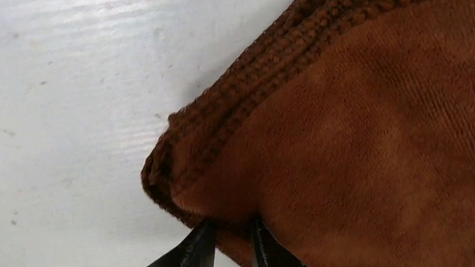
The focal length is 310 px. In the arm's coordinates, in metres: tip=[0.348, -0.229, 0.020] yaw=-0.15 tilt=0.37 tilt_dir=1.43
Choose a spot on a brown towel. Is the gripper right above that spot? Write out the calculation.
Brown towel: pixel (352, 129)
Going straight down, the gripper lands at: (233, 220)
Gap right in the image ≈ 0.047 m
Gap up in the image ≈ 0.049 m
Image right, in the arm's axes = (cos(yaw), sin(yaw)) = (cos(-0.15), sin(-0.15)) = (0.989, -0.149)
Image up, in the arm's axes = (-sin(yaw), cos(yaw)) = (0.149, 0.989)
Move = gap right × image right + gap up × image up = 0.047 × (0.989, -0.149) + 0.049 × (0.149, 0.989) = (0.054, 0.041) m
New position = tip + move = (0.348, -0.229) + (0.054, 0.041) = (0.402, -0.188) m
Length of the move = √(0.054² + 0.041²) = 0.068 m
Lined up (within 0.02 m)? 0.068 ≥ 0.02, so no
